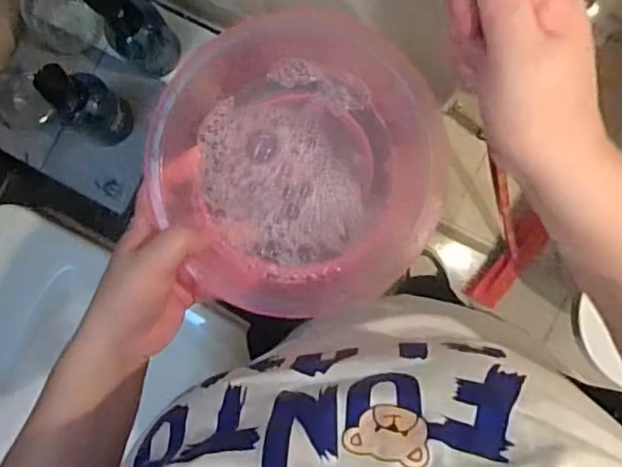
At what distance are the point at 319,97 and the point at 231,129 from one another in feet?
0.230

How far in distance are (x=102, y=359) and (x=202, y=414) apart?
0.119m

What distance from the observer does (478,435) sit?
0.283 metres

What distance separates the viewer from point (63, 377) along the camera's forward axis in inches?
15.97

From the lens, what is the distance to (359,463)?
0.906ft

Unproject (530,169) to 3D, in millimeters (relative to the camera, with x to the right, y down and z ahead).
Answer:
(111, -33, 329)

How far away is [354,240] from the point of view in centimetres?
45.7

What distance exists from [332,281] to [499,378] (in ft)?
0.537

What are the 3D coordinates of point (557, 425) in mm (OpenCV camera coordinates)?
(103, 81, 283)

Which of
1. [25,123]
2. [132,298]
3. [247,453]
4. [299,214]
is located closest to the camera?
[247,453]

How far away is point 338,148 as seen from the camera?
0.458m

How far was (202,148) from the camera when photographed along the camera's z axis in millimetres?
463

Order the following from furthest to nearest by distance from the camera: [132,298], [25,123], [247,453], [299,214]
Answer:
[25,123] → [299,214] → [132,298] → [247,453]

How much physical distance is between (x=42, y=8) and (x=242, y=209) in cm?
44.6

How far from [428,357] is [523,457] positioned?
72 millimetres

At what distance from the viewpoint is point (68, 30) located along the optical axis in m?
0.735

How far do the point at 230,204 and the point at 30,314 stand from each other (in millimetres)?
460

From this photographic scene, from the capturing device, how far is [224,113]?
46.1 centimetres

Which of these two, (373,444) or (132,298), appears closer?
(373,444)

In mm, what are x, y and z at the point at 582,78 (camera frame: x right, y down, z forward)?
(131, -76, 314)

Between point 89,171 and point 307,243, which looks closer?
point 307,243

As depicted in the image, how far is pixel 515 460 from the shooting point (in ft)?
0.880

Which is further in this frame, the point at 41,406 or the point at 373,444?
the point at 41,406
